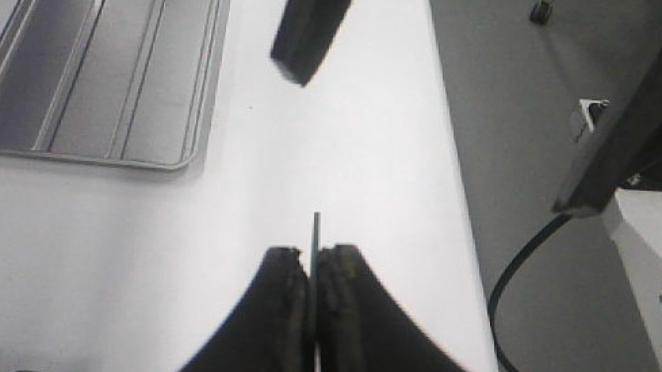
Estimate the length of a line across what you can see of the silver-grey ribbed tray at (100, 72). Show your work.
Real size ≈ 14.9 cm
Edge pixels: (2, 37), (215, 71)
Size in the image = √((215 - 2)² + (71 - 37)²) = 216 px
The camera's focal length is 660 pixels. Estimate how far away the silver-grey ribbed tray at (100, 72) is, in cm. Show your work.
Distance from the camera = focal length · real size / size in the image = 660 · 14.9 / 216 = 45.5 cm
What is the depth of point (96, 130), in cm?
43.6
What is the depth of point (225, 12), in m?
0.538
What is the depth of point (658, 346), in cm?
44.4
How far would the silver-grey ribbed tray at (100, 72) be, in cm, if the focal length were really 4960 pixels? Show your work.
Distance from the camera = focal length · real size / size in the image = 4960 · 14.9 / 216 = 342.1 cm
